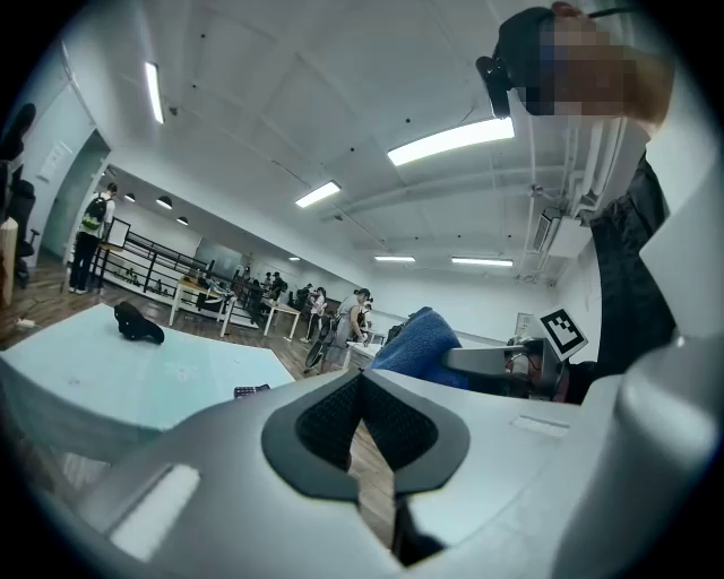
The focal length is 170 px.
camera to the spot at pixel <267, 230> distance pls
Measure in meters.
=> approx. 3.71 m
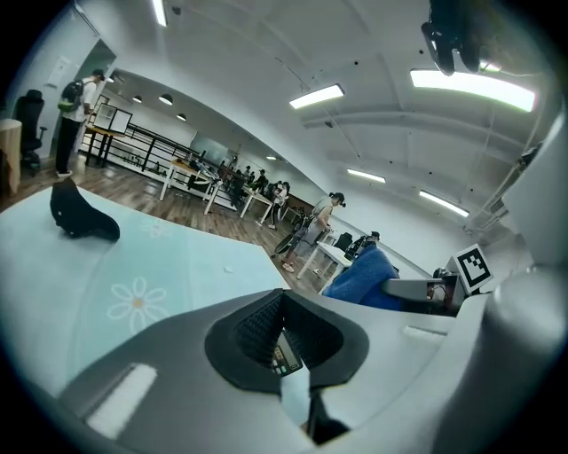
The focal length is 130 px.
camera to the spot at pixel <239, 211> distance pls
Measure in meters.
=> approx. 4.07 m
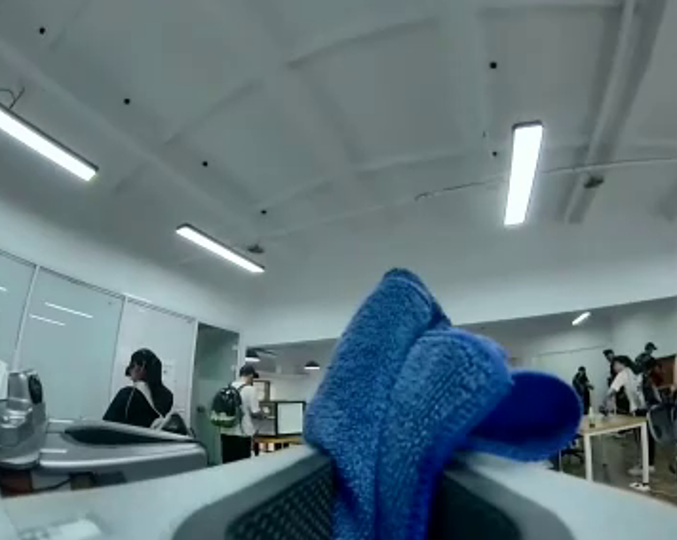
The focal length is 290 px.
camera to the spot at pixel <390, 177> distance pls
Measure in meters.
=> approx. 3.25 m
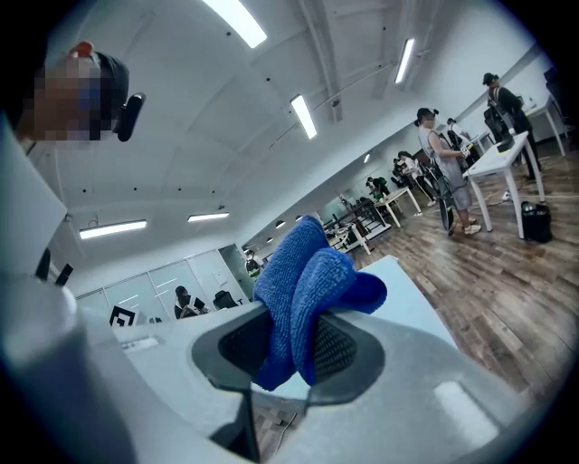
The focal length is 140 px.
camera to the spot at pixel <407, 212> distance pls
Measure in meters.
=> approx. 3.30 m
